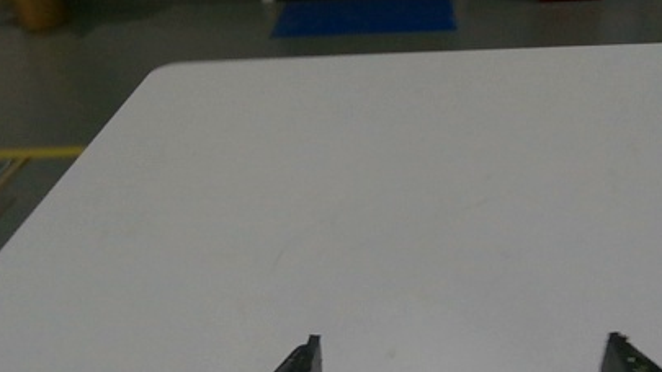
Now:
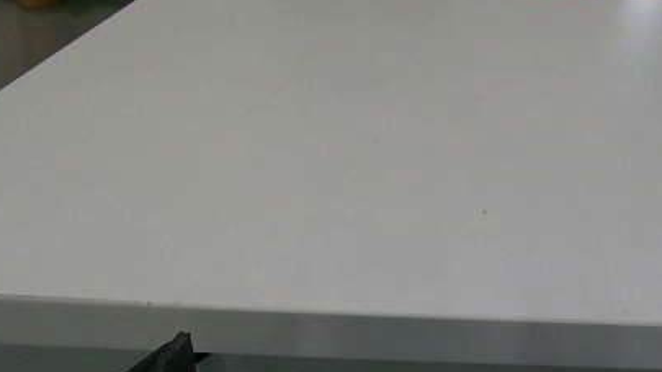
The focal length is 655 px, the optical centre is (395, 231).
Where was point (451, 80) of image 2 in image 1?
[471, 221]
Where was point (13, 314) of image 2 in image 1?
out of view
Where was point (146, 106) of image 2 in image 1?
[123, 310]
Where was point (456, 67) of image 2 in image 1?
[475, 195]
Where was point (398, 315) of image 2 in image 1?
out of view
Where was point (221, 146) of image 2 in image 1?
out of view
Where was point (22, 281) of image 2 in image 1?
out of view
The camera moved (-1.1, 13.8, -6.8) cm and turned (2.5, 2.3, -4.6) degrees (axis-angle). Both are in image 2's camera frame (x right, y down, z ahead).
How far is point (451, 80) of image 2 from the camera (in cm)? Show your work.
Match in image 1: (471, 221)
Lens distortion: small
With the camera's turn undone = (471, 221) rotated by (-2.5, -2.3, 4.6) degrees = (444, 255)
Parallax in y = 255 - 80 = 175 px
Pixels from centre = 255 - 231 = 24 px
Depth = (focal length * move down - pixels from centre * move ahead) / parallax = (655 * 13.8 - 24 * (-6.8)) / 175 = (9039 - (-163.2)) / 175 = 9202.2 / 175 = 52.6 cm
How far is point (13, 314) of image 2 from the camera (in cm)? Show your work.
Match in image 1: out of view, so can't triangulate
Depth ~ 27.3 cm
